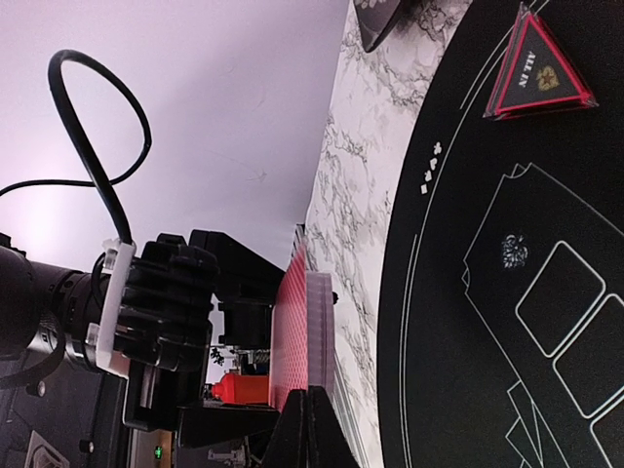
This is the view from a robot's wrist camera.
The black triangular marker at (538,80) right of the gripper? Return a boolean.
True
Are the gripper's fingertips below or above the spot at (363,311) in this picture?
Below
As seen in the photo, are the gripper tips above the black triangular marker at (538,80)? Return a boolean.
False
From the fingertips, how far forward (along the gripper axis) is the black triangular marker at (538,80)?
Approx. 0.079 m
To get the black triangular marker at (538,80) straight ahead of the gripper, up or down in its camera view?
Up
